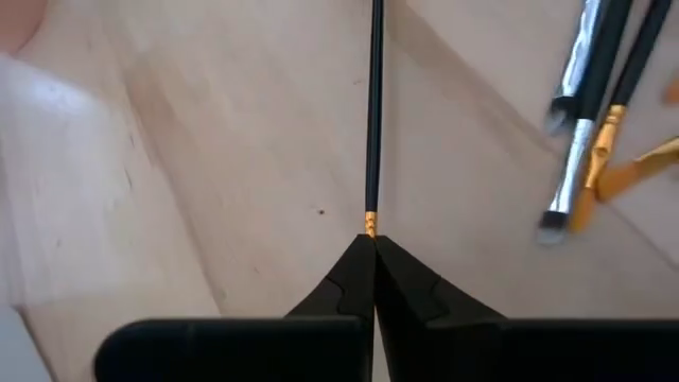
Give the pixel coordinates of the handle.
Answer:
(376, 86)

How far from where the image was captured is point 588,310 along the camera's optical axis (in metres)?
0.10

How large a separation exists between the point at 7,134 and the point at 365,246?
288 mm

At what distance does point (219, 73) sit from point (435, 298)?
0.16 meters

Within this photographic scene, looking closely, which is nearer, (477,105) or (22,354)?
(477,105)

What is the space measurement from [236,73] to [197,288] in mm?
104

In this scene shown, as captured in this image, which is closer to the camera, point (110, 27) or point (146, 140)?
point (146, 140)

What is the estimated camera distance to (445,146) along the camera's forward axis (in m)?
0.12

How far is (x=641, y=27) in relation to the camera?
0.11m

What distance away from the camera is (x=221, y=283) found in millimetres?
147

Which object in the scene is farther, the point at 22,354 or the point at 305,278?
the point at 22,354

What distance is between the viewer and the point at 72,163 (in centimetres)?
20.5

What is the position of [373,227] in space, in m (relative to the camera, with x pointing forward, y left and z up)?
(0.124, -0.011, -0.012)

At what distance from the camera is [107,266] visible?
175 millimetres

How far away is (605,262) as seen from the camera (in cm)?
9.9

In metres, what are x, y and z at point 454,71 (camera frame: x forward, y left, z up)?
(0.129, -0.042, 0.046)

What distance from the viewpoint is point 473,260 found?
0.369 ft

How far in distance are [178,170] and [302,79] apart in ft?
0.25
